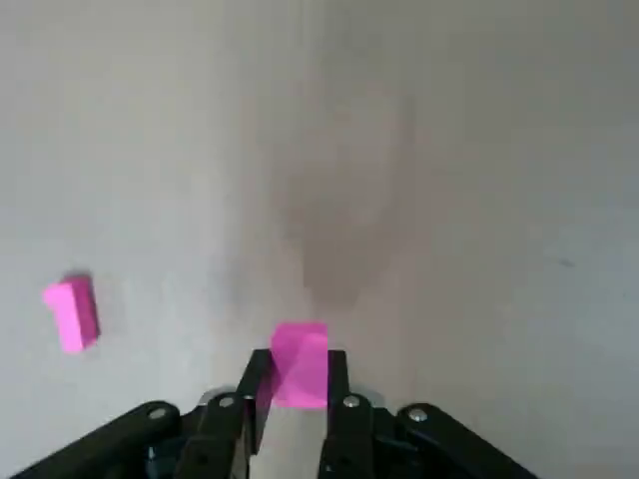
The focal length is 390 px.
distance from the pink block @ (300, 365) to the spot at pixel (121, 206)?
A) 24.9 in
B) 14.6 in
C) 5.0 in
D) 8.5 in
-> C
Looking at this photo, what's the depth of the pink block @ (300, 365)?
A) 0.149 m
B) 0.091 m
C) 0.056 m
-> A
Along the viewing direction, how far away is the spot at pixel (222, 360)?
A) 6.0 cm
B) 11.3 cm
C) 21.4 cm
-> C
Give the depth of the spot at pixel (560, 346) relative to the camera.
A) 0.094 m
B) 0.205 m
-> B
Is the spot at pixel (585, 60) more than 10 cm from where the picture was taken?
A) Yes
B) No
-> A
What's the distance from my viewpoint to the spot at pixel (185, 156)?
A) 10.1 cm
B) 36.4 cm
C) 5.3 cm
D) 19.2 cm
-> D
